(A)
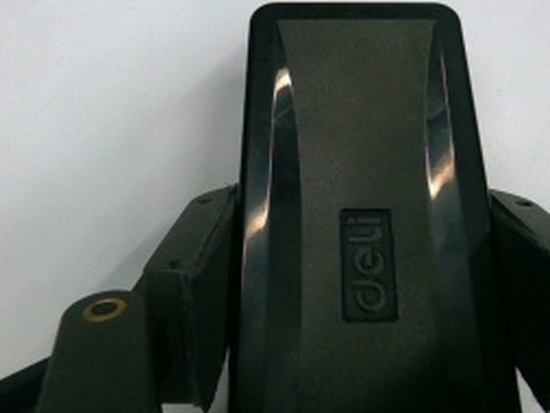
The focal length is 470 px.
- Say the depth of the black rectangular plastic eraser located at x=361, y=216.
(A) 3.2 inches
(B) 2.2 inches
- (A)
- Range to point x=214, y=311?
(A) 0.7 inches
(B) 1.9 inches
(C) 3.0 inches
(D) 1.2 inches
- (C)
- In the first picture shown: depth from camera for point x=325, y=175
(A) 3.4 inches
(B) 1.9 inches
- (A)
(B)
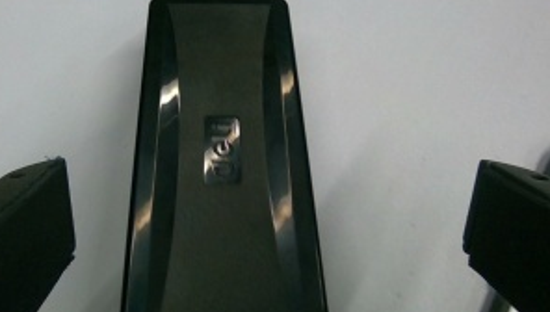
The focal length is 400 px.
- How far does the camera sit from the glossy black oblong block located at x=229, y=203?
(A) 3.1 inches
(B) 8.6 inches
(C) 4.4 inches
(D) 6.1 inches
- (C)
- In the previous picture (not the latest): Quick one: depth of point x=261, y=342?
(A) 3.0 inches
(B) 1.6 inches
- (A)
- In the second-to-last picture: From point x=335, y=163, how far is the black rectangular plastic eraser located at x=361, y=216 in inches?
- 0.4 inches
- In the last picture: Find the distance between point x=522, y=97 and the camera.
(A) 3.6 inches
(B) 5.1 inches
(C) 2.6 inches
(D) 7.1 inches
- (D)
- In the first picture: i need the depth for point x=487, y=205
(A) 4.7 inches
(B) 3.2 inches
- (B)
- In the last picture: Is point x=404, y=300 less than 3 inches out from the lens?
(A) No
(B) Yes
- (A)
